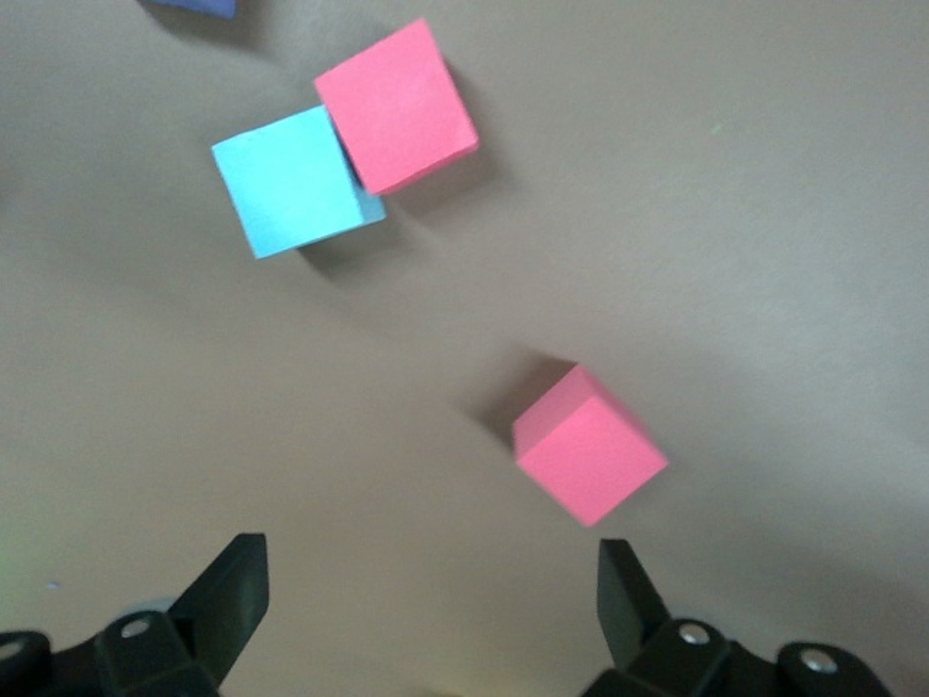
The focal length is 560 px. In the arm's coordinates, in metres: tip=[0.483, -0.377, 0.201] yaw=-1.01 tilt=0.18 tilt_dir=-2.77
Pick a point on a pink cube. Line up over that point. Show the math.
Pink cube: at (585, 449)
Spot straight below the gripper: (463, 368)
Gap right in the picture: about 0.069 m
Gap up in the picture: about -0.031 m
Picture right, in the arm's axes = (cos(yaw), sin(yaw)) = (cos(-1.01), sin(-1.01)) = (0.532, -0.847)
Picture up, in the arm's axes = (-sin(yaw), cos(yaw)) = (0.847, 0.532)
Move = gap right * picture right + gap up * picture up = 0.069 * (0.532, -0.847) + (-0.031) * (0.847, 0.532) = (0.010, -0.075) m
Target = tip + move = (0.483, -0.377) + (0.010, -0.075) = (0.493, -0.452) m
Distance to move = sqrt(0.010^2 + (-0.075)^2) = 0.076 m
Lined up already (within 0.02 m)? 0.076 >= 0.02, so no
